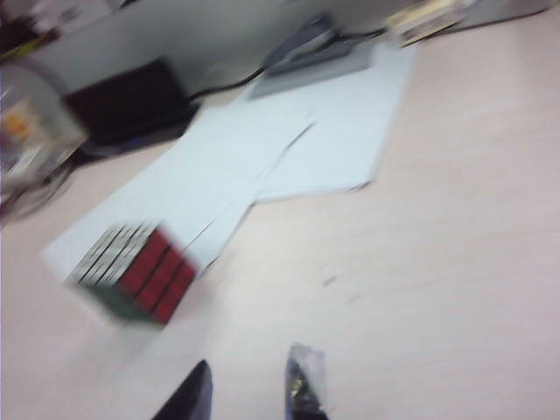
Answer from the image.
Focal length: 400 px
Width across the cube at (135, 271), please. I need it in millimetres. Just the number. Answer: 80
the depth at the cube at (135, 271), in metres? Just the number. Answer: 0.280
